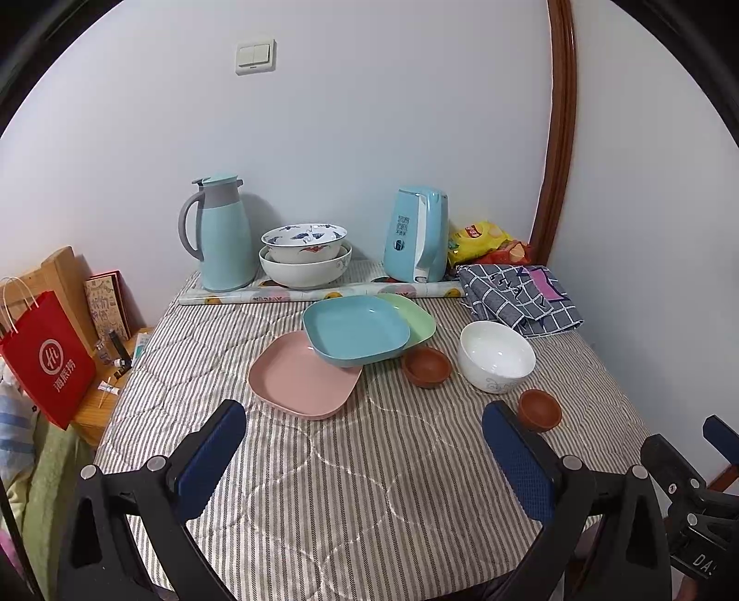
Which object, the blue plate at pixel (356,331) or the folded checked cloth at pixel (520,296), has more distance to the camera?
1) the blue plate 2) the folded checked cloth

2) the folded checked cloth

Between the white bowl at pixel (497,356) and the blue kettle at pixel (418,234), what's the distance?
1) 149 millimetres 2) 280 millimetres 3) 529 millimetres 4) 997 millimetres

2) 280 millimetres

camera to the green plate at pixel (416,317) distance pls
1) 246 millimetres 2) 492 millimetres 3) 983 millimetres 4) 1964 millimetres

2) 492 millimetres

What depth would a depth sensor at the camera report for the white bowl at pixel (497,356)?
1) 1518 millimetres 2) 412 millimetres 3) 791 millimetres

2) 412 millimetres

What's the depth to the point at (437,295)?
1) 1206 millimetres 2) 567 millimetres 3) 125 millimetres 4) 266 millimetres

2) 567 millimetres

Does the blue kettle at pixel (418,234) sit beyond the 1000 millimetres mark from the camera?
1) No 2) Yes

1) No

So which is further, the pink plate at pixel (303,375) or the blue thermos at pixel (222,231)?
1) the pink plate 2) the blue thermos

2) the blue thermos

